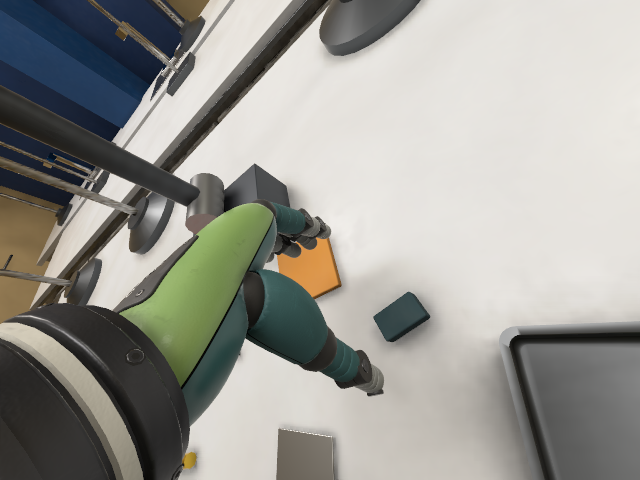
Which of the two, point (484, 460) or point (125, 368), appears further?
point (484, 460)

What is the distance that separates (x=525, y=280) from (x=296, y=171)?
0.39m

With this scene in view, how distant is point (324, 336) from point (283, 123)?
57.5 cm

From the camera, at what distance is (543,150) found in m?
0.25

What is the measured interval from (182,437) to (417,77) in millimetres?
476

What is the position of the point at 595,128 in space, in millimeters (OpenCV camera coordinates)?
(253, -102, 235)

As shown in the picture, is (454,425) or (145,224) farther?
(145,224)

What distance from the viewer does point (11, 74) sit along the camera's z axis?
238.0 centimetres

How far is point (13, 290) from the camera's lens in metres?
2.95

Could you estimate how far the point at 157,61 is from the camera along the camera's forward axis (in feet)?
8.26

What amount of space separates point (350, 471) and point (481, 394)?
0.503 feet

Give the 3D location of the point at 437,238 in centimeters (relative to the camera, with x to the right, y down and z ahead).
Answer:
(13.2, -0.2, 28.7)

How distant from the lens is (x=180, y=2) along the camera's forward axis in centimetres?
260.6

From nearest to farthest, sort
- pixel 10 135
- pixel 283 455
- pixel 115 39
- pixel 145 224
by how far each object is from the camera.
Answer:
pixel 283 455 < pixel 145 224 < pixel 115 39 < pixel 10 135

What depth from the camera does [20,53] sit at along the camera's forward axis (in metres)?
1.87

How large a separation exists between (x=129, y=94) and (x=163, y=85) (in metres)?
0.67

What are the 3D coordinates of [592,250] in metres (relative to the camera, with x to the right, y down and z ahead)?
(0.222, 0.009, 0.208)

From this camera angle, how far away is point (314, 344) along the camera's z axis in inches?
4.33

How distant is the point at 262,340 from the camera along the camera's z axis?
99mm

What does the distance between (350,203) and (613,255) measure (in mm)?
268

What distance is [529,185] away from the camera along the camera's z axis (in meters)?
0.25

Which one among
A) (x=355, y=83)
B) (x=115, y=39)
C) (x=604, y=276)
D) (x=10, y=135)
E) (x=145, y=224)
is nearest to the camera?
(x=604, y=276)

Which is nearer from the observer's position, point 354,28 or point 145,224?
point 354,28
